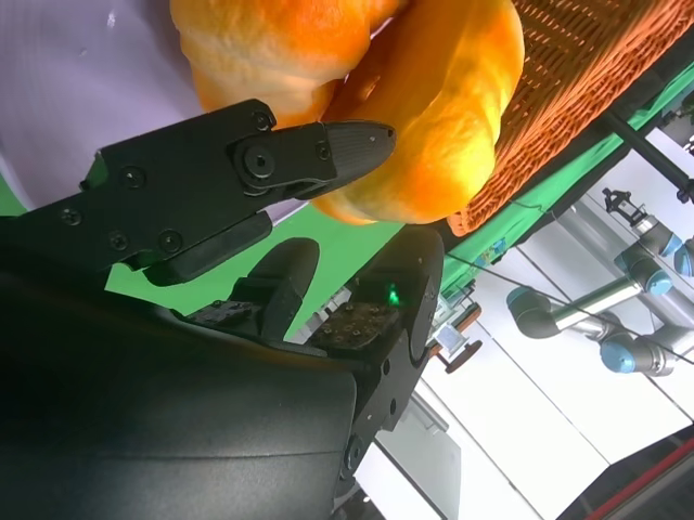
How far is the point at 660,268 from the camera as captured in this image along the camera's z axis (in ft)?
4.192

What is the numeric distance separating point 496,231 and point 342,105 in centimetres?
77.1

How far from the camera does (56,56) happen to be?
11.7 centimetres

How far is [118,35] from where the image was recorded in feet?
0.410

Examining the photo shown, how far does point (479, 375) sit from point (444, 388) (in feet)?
0.555

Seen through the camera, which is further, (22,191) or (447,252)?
(447,252)

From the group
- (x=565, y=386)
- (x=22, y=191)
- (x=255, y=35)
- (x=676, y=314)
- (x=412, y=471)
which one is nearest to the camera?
(x=255, y=35)

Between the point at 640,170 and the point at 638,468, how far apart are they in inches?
127.60

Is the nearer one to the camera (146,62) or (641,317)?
(146,62)

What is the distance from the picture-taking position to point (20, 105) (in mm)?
118

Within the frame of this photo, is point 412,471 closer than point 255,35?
No

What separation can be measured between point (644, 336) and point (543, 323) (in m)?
0.443

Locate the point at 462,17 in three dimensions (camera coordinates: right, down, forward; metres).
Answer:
(0.034, -0.074, 0.128)

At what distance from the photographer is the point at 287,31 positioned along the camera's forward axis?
0.352 ft

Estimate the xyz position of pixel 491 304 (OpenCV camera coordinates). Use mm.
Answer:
(627, 208, 1901)

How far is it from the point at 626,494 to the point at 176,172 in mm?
4493

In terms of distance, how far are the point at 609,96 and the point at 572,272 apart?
5.121 feet

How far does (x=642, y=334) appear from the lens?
1556 millimetres

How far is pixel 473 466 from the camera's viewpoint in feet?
6.019

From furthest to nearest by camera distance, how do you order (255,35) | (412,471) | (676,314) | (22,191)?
1. (676,314)
2. (412,471)
3. (22,191)
4. (255,35)

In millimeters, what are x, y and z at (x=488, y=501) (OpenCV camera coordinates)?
(597, 1067, 1835)

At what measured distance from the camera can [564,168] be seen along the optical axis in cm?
82.5

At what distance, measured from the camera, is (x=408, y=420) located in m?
1.321
